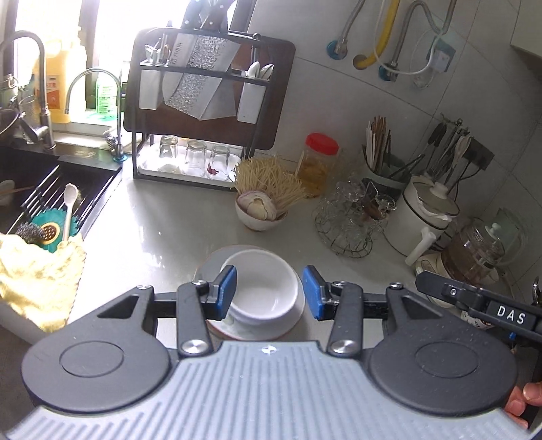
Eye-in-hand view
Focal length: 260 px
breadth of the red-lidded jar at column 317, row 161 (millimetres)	91
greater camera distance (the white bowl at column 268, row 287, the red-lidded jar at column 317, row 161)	red-lidded jar
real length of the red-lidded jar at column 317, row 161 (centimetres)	16.7
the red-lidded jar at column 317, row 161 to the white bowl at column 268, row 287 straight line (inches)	15.1
